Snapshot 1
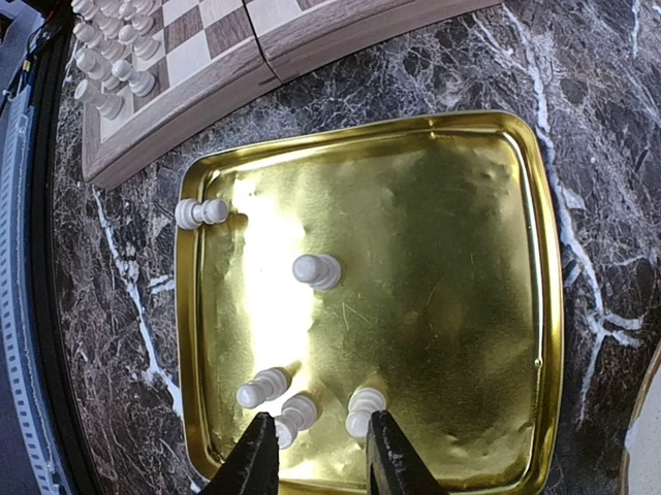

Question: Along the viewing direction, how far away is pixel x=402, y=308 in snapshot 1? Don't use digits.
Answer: six inches

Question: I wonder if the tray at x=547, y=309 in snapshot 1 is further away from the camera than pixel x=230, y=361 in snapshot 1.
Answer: no

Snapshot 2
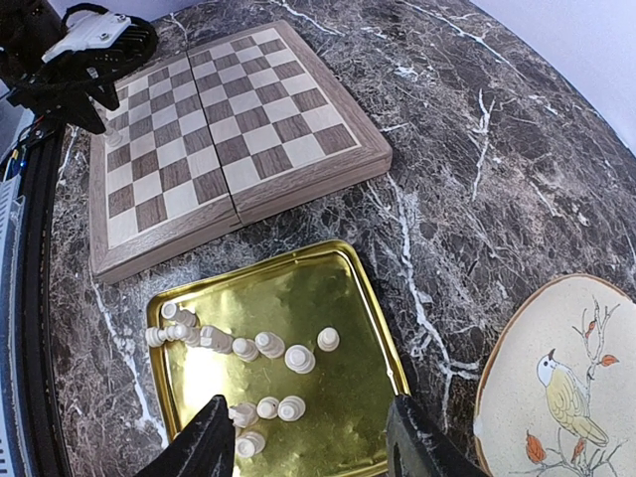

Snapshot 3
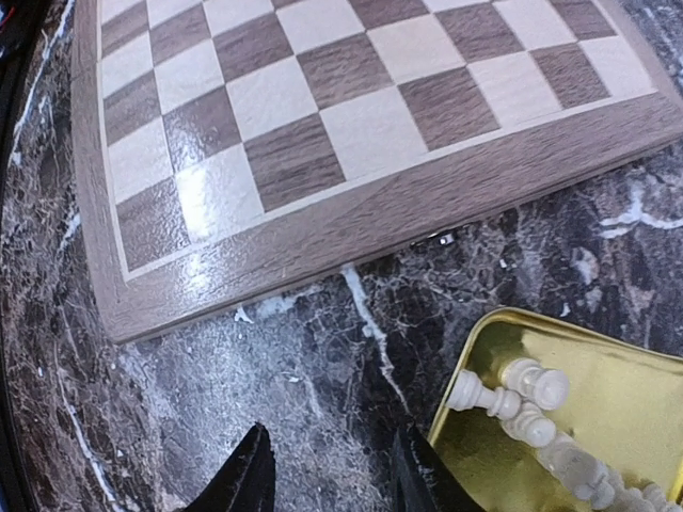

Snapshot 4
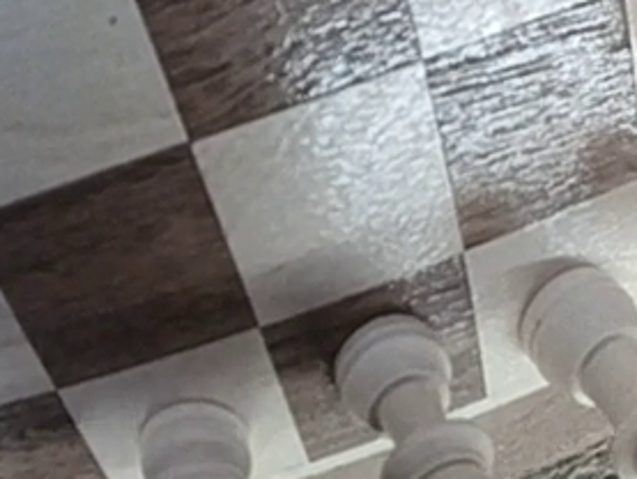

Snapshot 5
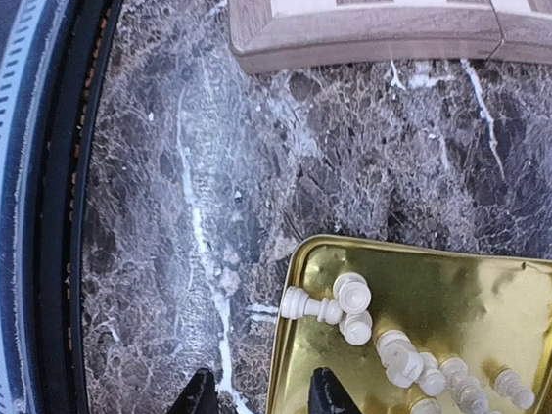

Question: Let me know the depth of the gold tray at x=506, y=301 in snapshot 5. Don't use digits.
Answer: six inches

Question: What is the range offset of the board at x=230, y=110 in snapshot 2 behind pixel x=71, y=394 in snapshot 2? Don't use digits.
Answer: four inches

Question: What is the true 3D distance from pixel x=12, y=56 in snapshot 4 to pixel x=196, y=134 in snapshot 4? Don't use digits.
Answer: one inch

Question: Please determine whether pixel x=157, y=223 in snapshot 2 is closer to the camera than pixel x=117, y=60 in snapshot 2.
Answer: no

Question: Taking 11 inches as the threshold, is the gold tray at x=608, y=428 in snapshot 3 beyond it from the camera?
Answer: no

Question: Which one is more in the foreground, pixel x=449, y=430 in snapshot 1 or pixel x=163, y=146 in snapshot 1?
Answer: pixel x=449, y=430 in snapshot 1

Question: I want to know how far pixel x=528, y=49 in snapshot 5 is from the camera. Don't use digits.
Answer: five inches

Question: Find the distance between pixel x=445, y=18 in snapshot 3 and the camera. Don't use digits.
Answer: five inches

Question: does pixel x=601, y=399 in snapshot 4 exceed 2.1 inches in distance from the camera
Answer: yes

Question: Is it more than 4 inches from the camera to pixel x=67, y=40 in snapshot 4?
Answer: no

